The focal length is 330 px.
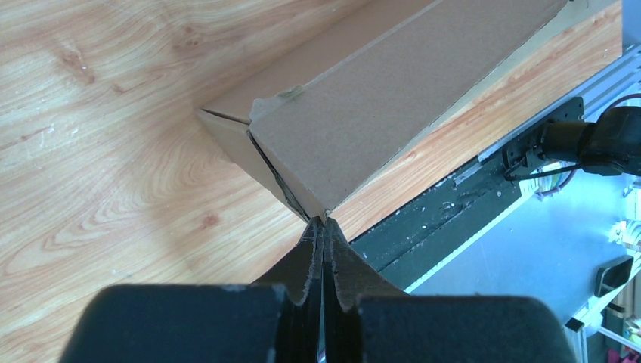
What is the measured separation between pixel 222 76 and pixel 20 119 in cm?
15.6

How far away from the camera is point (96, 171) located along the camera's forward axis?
0.275 m

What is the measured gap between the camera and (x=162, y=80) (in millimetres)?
282

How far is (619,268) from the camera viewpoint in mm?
752

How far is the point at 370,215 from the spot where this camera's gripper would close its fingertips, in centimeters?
27.5

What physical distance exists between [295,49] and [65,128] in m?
0.211

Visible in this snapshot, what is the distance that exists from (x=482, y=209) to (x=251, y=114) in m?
0.458

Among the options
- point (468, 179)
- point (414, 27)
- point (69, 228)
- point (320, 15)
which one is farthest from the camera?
point (468, 179)

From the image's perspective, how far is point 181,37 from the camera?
11.07 inches

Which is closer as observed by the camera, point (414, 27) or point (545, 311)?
point (545, 311)

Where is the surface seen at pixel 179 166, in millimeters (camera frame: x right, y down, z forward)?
(-137, -17, 304)

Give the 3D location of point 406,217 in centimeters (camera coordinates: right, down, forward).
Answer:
(10.8, 4.4, 44.3)

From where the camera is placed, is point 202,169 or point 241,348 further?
point 202,169

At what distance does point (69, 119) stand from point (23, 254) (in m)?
0.118

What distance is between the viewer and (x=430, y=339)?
0.030m

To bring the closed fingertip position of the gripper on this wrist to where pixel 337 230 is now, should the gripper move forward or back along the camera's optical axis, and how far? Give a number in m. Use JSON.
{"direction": "back", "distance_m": 0.023}

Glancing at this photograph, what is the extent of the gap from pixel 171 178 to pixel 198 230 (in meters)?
0.058

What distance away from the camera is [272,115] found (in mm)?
149

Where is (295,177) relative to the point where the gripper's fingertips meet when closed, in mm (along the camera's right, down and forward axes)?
(-11, -20, -19)

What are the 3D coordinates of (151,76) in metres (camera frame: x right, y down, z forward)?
(-0.150, -0.093, 0.278)

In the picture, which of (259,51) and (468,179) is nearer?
(259,51)

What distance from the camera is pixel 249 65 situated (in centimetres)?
31.2

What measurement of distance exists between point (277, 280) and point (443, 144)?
0.414 m

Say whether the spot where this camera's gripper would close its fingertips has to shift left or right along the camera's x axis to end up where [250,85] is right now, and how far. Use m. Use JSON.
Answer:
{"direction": "left", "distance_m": 0.066}

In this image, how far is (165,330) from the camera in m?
0.030

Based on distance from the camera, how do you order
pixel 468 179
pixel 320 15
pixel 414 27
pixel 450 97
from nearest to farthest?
pixel 450 97, pixel 414 27, pixel 320 15, pixel 468 179

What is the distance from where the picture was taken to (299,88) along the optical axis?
0.153 meters
